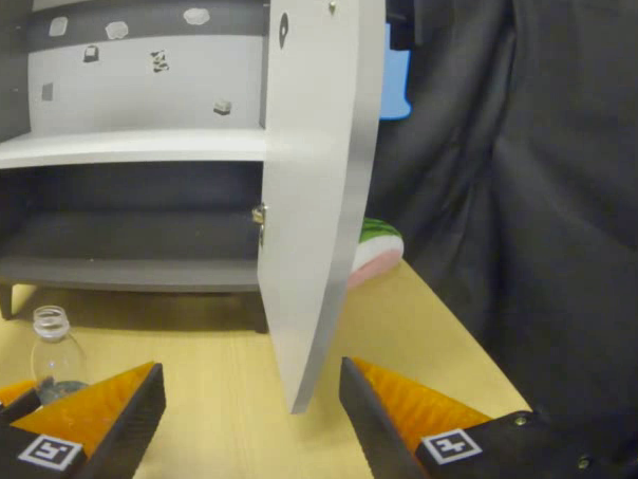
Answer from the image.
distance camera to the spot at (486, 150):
35 in
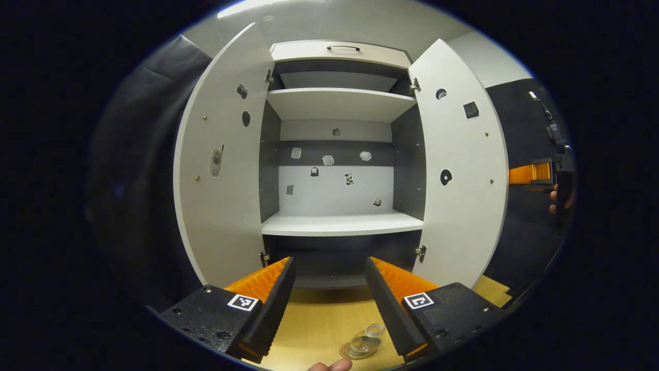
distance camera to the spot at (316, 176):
26 in
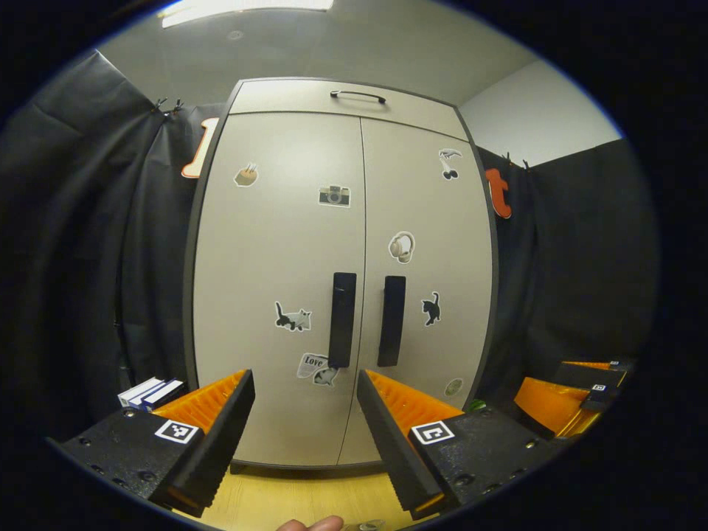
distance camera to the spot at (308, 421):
11 in
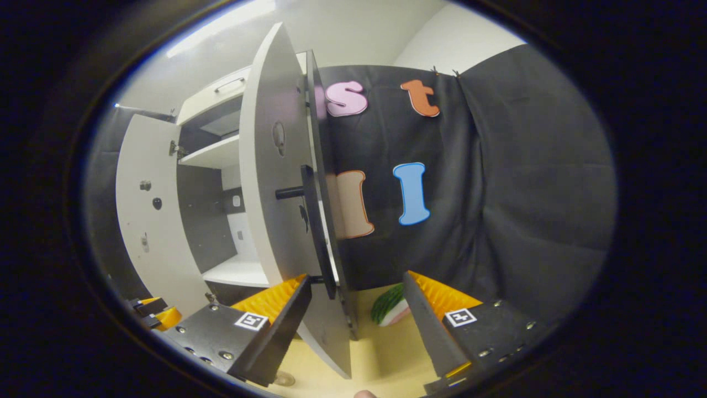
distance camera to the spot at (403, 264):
31 in
